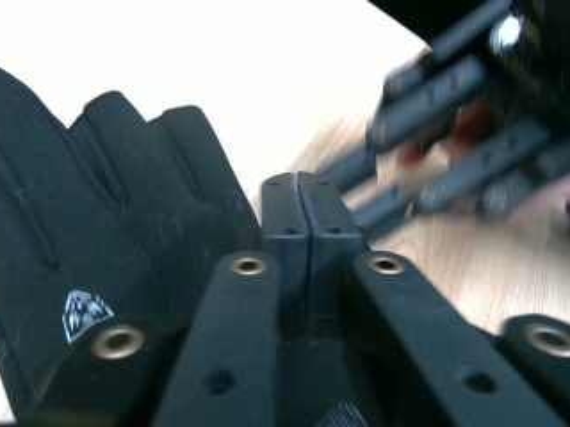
Prompt: what depth is the black glove at (61, 221) at
Measure in cm.
Response: Roughly 16 cm.

Prompt: dist the surface at (312, 137) to the surface at (417, 351) (cm)?
Response: Roughly 20 cm.

Prompt: Is the distance from the camera to the surface at (417, 351) smaller than the distance from the camera to the surface at (228, 159)?
Response: Yes.

Prompt: the camera and the surface at (8, 82) more than 10 cm apart?
Response: Yes.

Prompt: Depth to the surface at (323, 96), please. Measure in cm.
Response: Roughly 26 cm.

Prompt: Estimate how far from the lens the surface at (553, 79) is. Measure in cm.
Response: Roughly 14 cm.

Prompt: Quick sanity check: the surface at (312, 137) more than 40 cm out from the camera?
Response: No.

Prompt: Compute the depth of the surface at (86, 301) in camera coordinates. Measure in cm.
Response: Roughly 14 cm.

